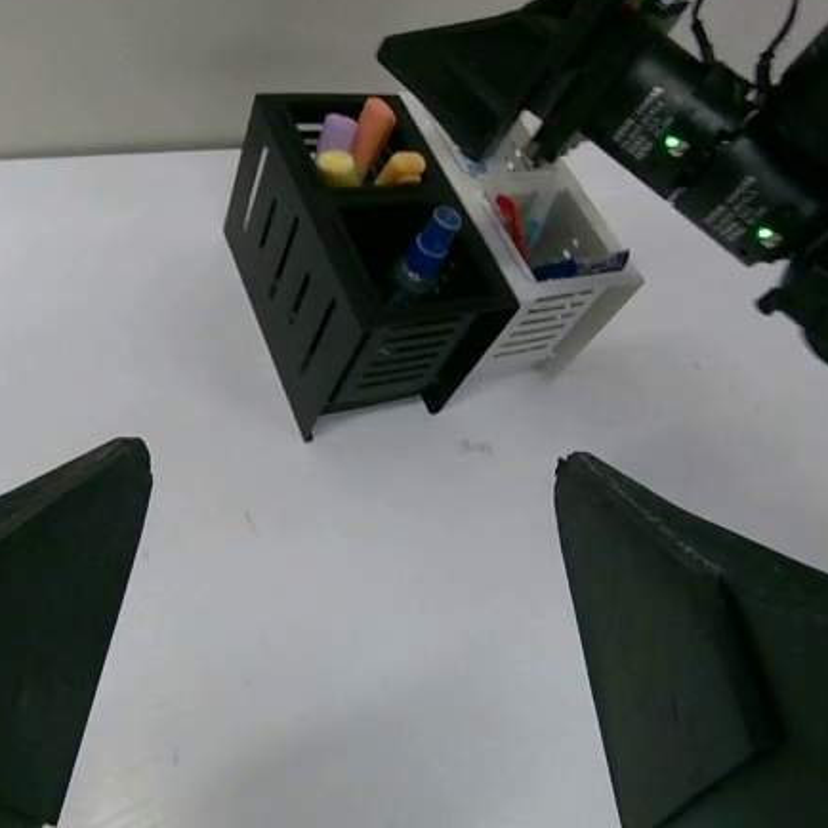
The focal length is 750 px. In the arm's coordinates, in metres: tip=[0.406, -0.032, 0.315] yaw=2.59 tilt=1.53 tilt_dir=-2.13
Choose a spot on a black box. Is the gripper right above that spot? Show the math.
Black box: pixel (315, 247)
Where the gripper would land: (184, 747)
Gap right in the image ≈ 0.022 m
Gap up in the image ≈ 0.246 m
Image right, in the arm's axes = (cos(yaw), sin(yaw)) = (cos(2.59), sin(2.59)) = (-0.852, 0.524)
Image up, in the arm's axes = (-sin(yaw), cos(yaw)) = (-0.524, -0.852)
Move = gap right × image right + gap up × image up = 0.022 × (-0.852, 0.524) + 0.246 × (-0.524, -0.852) = (-0.148, -0.198) m
Goal = tip + move = (0.406, -0.032) + (-0.148, -0.198) = (0.258, -0.230) m
Distance to move = √((-0.148)² + (-0.198)²) = 0.247 m
Lined up (within 0.02 m)? 0.247 ≥ 0.02, so no
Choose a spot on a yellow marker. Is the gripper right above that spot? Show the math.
Yellow marker: pixel (405, 168)
Where the gripper would land: (184, 747)
Gap right in the image ≈ 0.070 m
Gap up in the image ≈ 0.310 m
Image right, in the arm's axes = (cos(yaw), sin(yaw)) = (cos(2.59), sin(2.59)) = (-0.852, 0.524)
Image up, in the arm's axes = (-sin(yaw), cos(yaw)) = (-0.524, -0.852)
Move = gap right × image right + gap up × image up = 0.070 × (-0.852, 0.524) + 0.310 × (-0.524, -0.852) = (-0.222, -0.227) m
Goal = tip + move = (0.406, -0.032) + (-0.222, -0.227) = (0.184, -0.259) m
Distance to move = √((-0.222)² + (-0.227)²) = 0.318 m
Lined up (within 0.02 m)? 0.318 ≥ 0.02, so no
